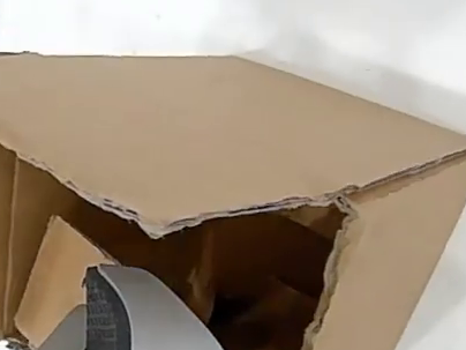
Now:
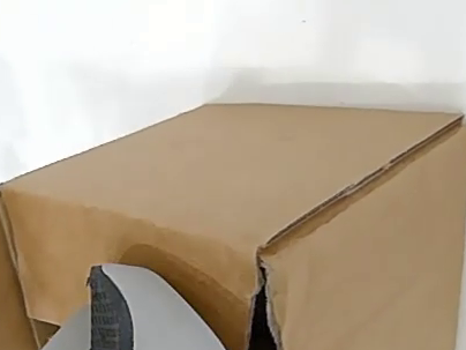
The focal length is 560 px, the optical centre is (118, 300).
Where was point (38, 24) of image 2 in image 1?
out of view
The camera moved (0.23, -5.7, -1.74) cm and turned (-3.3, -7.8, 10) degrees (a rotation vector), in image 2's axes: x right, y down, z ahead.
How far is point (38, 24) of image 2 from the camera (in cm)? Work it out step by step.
In image 1: out of view, so can't triangulate
Depth by eye ≈ 22.1 cm
